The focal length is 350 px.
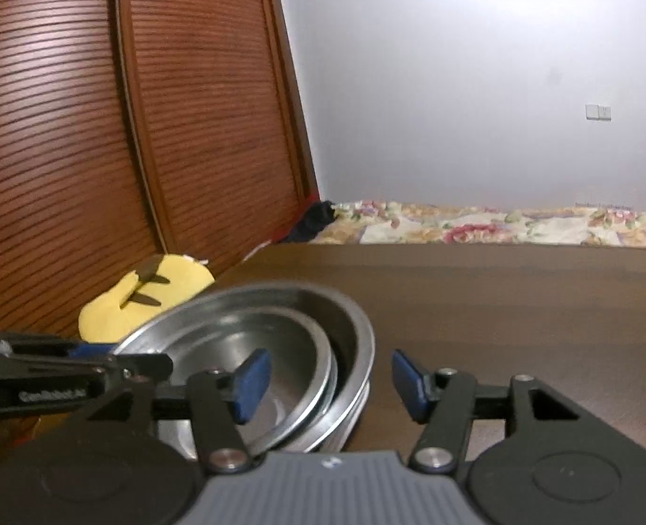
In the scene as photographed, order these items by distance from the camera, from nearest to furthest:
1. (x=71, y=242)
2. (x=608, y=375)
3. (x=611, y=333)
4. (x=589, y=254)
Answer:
(x=608, y=375) < (x=611, y=333) < (x=589, y=254) < (x=71, y=242)

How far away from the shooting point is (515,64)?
151.1 centimetres

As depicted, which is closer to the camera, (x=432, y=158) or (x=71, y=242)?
(x=71, y=242)

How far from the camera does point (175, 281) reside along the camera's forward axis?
0.752 m

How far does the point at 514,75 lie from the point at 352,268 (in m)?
1.857

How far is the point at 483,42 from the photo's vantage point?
154.0cm

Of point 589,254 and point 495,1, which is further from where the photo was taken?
point 495,1

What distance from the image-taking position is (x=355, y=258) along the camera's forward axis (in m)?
0.455

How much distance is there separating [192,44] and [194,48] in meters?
0.018

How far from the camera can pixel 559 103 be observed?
1477 millimetres

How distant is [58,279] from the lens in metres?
0.641

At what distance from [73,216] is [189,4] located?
75.5 cm

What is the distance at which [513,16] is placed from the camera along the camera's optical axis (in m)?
1.380

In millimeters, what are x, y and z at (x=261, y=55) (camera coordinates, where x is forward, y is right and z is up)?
(1167, -241, 803)

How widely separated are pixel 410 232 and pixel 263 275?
897 mm

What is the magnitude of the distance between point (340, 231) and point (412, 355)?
3.452 ft

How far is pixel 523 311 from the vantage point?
270 millimetres

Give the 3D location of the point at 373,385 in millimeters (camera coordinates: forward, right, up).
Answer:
(233, 35, -87)

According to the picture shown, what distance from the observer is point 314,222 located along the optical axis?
134.1 cm

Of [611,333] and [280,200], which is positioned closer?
[611,333]

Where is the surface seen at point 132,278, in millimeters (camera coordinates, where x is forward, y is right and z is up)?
(725, -441, -33)

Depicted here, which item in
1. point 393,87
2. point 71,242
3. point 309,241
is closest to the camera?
point 71,242

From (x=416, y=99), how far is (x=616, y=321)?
6.519 ft
